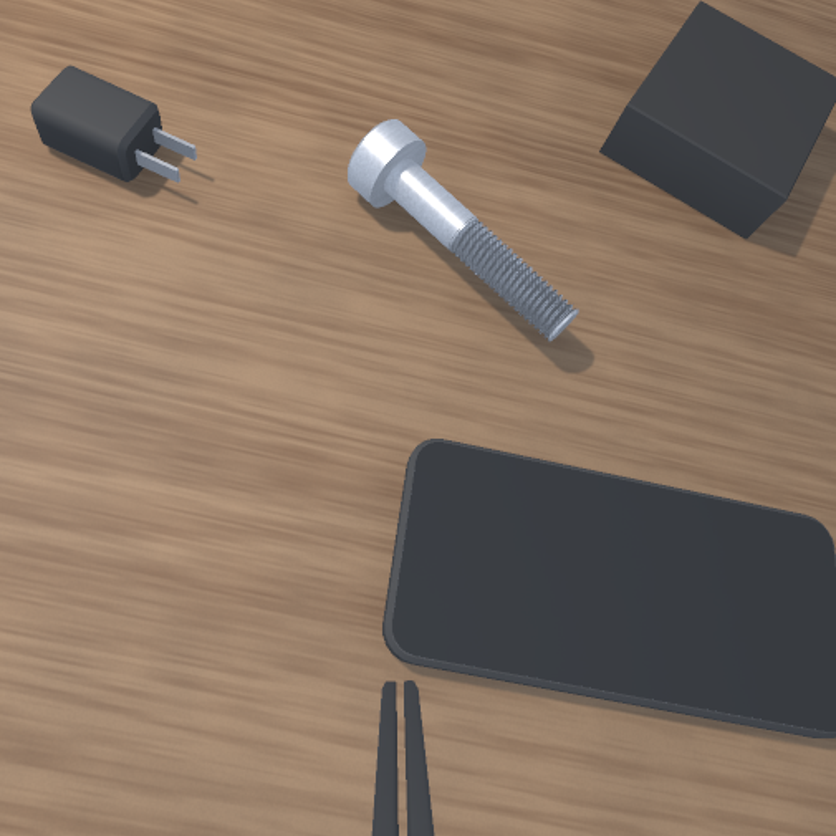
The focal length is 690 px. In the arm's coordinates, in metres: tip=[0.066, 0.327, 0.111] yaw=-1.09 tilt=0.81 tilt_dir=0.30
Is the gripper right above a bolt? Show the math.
Bolt: pixel (452, 224)
Where the gripper would land if it went straight down: (329, 704)
Offset right in the image: about 0.042 m
Offset up in the image: about 0.167 m
Image right, in the arm's axes = (cos(yaw), sin(yaw)) = (cos(-1.09), sin(-1.09)) = (0.462, -0.887)
Image up, in the arm's axes = (-sin(yaw), cos(yaw)) = (0.887, 0.462)
Move = offset right * image right + offset up * image up = 0.042 * (0.462, -0.887) + 0.167 * (0.887, 0.462) = (0.168, 0.040) m
Goal = tip + move = (0.066, 0.327) + (0.168, 0.040) = (0.234, 0.367) m
Length of the move = sqrt(0.168^2 + 0.040^2) = 0.173 m
Lined up (within 0.02 m)? 0.173 >= 0.02, so no
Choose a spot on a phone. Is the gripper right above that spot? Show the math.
Phone: pixel (613, 590)
Where the gripper would land if it went straight down: (329, 704)
Offset right in the image: about 0.092 m
Offset up in the image: about 0.034 m
Image right, in the arm's axes = (cos(yaw), sin(yaw)) = (cos(-1.09), sin(-1.09)) = (0.462, -0.887)
Image up, in the arm's axes = (-sin(yaw), cos(yaw)) = (0.887, 0.462)
Move = offset right * image right + offset up * image up = 0.092 * (0.462, -0.887) + 0.034 * (0.887, 0.462) = (0.073, -0.066) m
Goal = tip + move = (0.066, 0.327) + (0.073, -0.066) = (0.139, 0.261) m
Length of the move = sqrt(0.073^2 + (-0.066)^2) = 0.098 m
Lined up (within 0.02 m)? 0.098 >= 0.02, so no
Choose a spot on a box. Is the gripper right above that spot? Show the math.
Box: pixel (724, 121)
Where the gripper would land if it went straight down: (329, 704)
Offset right in the image: about 0.160 m
Offset up in the image: about 0.228 m
Image right, in the arm's axes = (cos(yaw), sin(yaw)) = (cos(-1.09), sin(-1.09)) = (0.462, -0.887)
Image up, in the arm's axes = (-sin(yaw), cos(yaw)) = (0.887, 0.462)
Move = offset right * image right + offset up * image up = 0.160 * (0.462, -0.887) + 0.228 * (0.887, 0.462) = (0.276, -0.037) m
Goal = tip + move = (0.066, 0.327) + (0.276, -0.037) = (0.342, 0.290) m
Length of the move = sqrt(0.276^2 + (-0.037)^2) = 0.278 m
Lined up (within 0.02 m)? 0.278 >= 0.02, so no
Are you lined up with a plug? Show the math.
Plug: pixel (105, 126)
Where the gripper would land if it went straight down: (329, 704)
Offset right in the image: about -0.086 m
Offset up in the image: about 0.197 m
Image right, in the arm's axes = (cos(yaw), sin(yaw)) = (cos(-1.09), sin(-1.09)) = (0.462, -0.887)
Image up, in the arm's axes = (-sin(yaw), cos(yaw)) = (0.887, 0.462)
Move = offset right * image right + offset up * image up = -0.086 * (0.462, -0.887) + 0.197 * (0.887, 0.462) = (0.135, 0.167) m
Goal = tip + move = (0.066, 0.327) + (0.135, 0.167) = (0.201, 0.494) m
Length of the move = sqrt(0.135^2 + 0.167^2) = 0.215 m
Lined up (within 0.02 m)? 0.215 >= 0.02, so no
